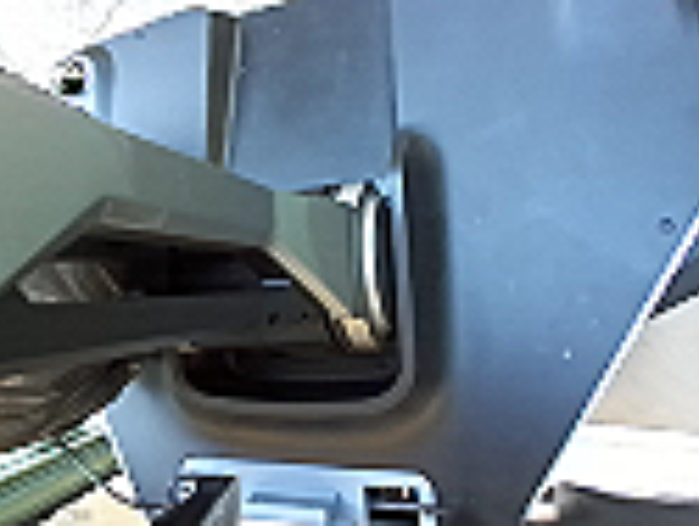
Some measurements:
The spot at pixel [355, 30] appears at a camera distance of 49.7 cm.
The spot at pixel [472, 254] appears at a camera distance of 38.3 cm.
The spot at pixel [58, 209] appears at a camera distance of 12.9 cm.
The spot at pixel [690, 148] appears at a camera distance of 35.4 cm.
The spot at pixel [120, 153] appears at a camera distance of 15.6 cm.
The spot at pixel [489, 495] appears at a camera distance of 35.7 cm.
